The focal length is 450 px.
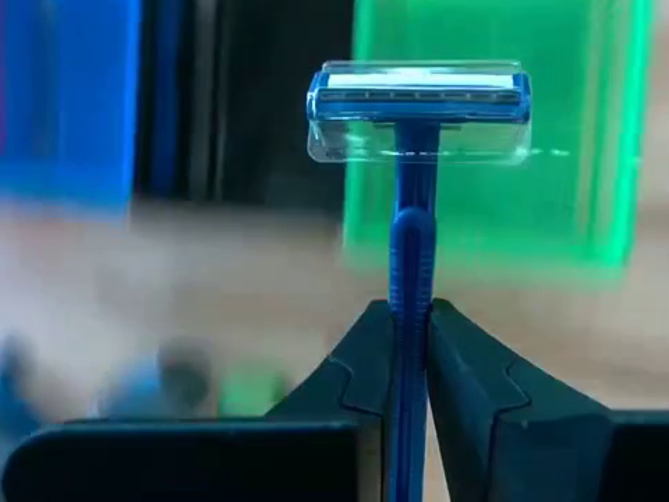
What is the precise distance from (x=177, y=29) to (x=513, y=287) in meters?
0.229

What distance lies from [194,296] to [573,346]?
21.6 centimetres

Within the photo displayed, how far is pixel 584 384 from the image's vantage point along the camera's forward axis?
8.70 inches

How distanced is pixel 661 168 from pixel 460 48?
0.116 meters

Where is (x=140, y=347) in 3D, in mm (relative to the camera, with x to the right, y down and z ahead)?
(-121, 61, 296)

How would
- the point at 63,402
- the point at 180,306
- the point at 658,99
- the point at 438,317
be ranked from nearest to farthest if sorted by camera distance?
the point at 438,317 < the point at 658,99 < the point at 180,306 < the point at 63,402

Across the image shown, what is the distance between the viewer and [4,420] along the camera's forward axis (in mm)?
329

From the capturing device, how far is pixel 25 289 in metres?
0.321

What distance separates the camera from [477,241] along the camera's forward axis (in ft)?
0.762

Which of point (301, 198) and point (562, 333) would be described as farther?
point (301, 198)

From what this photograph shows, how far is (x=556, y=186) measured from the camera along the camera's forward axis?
0.717 ft

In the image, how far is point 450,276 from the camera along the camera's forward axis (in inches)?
9.37

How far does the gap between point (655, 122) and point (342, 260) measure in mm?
173

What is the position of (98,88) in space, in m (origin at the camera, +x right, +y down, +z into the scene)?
(-0.146, -0.101, 0.294)

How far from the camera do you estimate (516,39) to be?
21.9cm

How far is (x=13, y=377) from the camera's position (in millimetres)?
327

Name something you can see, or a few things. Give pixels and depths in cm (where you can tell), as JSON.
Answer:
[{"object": "clear head cover", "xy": [416, 103]}, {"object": "green plastic basket", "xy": [573, 166], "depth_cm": 21.6}]

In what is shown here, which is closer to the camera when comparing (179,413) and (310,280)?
(310,280)
